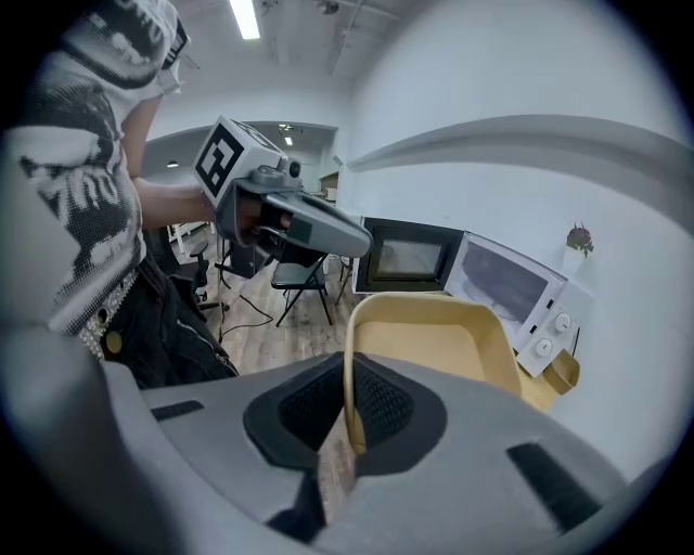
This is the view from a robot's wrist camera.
How far is the tan food container at [434, 347] from where the picture was taken in metres? Number only.
0.13
From the camera, how far is the surface at [480, 239] in metres? Number only.
0.43
does the camera sit more than 5 meters from the surface at [358, 189]
Yes or no?
No
In this picture, how far from the camera is the surface at [372, 210] in metres? Number only.
2.03
Which one is less deep in the scene, the surface at [335, 234] or the surface at [335, 267]?
surface at [335, 234]
